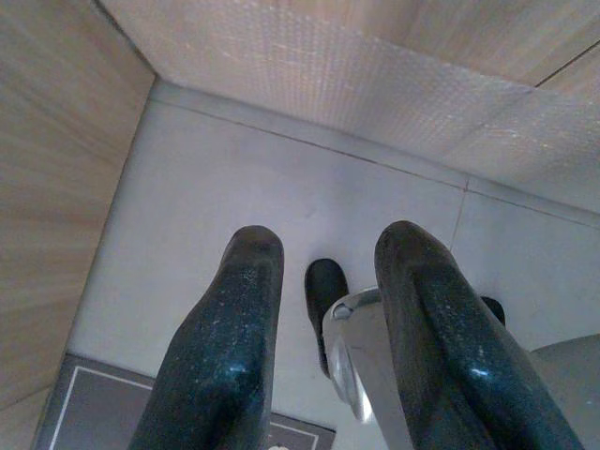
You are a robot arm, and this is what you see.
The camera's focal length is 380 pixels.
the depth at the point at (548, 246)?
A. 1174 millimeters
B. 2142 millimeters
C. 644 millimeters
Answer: C
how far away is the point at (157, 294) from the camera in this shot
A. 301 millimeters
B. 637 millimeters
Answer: B
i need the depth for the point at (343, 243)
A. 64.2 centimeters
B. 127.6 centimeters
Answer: A
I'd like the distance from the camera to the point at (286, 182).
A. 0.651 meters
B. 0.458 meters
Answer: A
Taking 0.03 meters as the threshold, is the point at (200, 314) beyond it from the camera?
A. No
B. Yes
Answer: B
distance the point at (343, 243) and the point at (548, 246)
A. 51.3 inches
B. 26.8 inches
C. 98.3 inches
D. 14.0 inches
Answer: D
